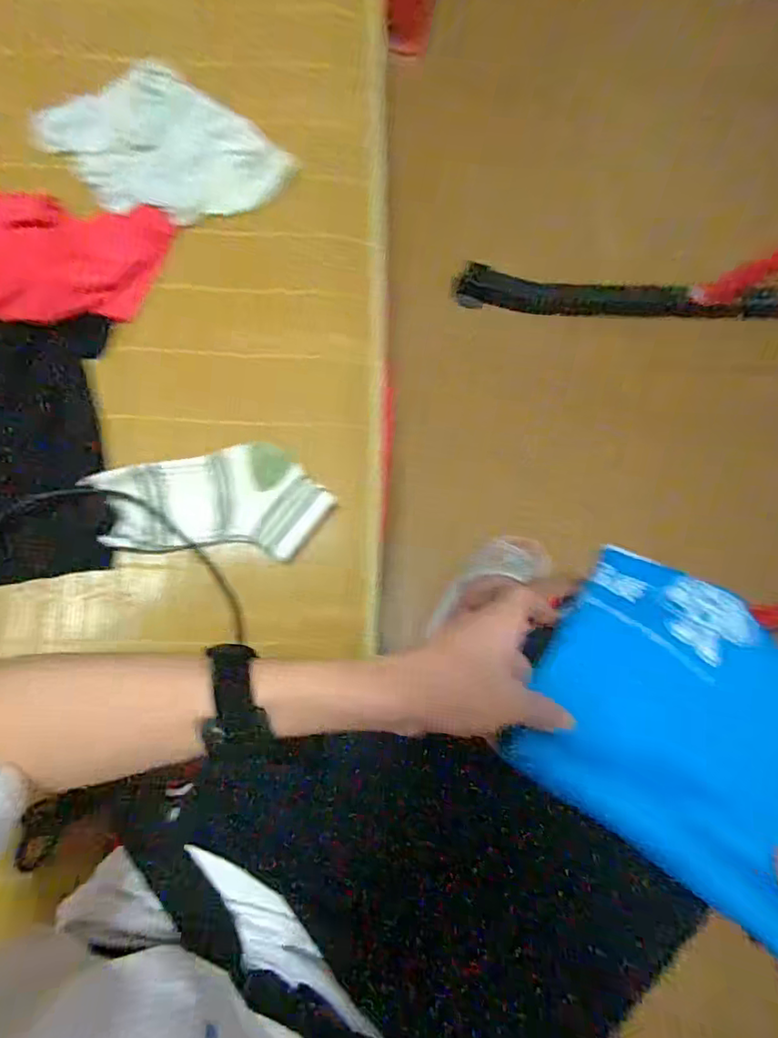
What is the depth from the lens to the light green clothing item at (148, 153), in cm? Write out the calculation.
Edges: (33, 118), (295, 168)
Actual size across the view ≈ 25.8 cm
Size in the image = √((295 − 33)² + (168 − 118)²) = 267 px
Focal length ≈ 580 px
Distance = focal length × actual size ÷ size in the image = 580 × 25.8 ÷ 267 = 56.0 cm
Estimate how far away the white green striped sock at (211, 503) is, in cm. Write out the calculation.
Edges: (85, 482), (336, 498)
Actual size across the view ≈ 22.0 cm
Size in the image = √((336 − 85)² + (498 − 482)²) = 252 px
Distance = focal length × actual size ÷ size in the image = 580 × 22.0 ÷ 252 = 50.6 cm
